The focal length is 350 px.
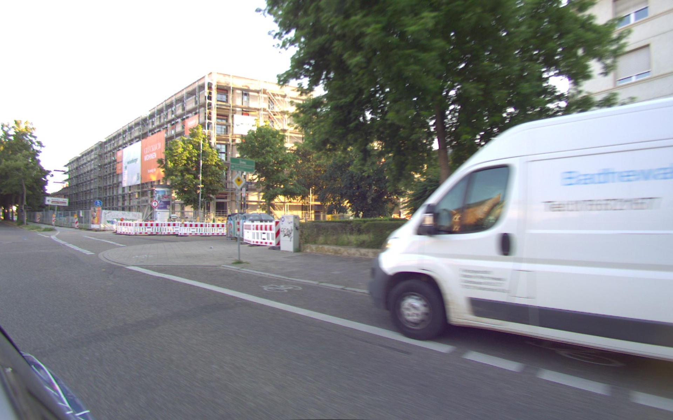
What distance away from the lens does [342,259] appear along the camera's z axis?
11.9 metres

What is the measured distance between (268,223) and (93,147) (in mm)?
79217

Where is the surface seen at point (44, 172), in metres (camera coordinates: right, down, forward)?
(-48.85, -5.99, 59.58)

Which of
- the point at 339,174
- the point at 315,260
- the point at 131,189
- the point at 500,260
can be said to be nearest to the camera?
the point at 500,260

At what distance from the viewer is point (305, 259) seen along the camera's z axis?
12.2m

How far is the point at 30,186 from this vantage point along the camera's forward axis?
56593 mm

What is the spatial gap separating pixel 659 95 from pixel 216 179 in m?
31.9

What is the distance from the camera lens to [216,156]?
33.1 metres

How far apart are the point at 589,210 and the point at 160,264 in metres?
10.4

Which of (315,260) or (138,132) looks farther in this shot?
(138,132)

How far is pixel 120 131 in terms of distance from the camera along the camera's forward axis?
203 ft

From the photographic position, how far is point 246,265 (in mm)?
10461

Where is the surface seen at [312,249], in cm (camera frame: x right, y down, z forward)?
(-73, 155, 1358)

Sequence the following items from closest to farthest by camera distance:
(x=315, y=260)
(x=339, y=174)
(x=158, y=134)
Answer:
(x=315, y=260), (x=339, y=174), (x=158, y=134)

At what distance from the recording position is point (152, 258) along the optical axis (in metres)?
11.8

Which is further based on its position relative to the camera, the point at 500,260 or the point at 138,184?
the point at 138,184

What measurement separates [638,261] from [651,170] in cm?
72

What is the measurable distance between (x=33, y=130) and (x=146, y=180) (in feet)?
91.6

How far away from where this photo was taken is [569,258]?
3.11 m

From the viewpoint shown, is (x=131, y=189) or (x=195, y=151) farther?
(x=131, y=189)

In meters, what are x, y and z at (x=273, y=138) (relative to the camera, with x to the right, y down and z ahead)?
(-4.00, -4.73, 24.20)

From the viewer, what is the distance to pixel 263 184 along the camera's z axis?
76.8 feet

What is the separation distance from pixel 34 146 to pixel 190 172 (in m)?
47.9
